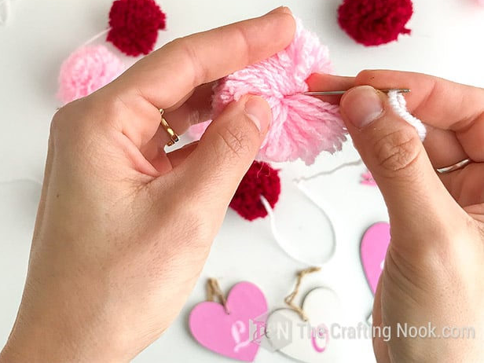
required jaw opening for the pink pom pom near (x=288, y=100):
0.055 meters
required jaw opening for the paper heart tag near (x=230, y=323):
0.044 meters
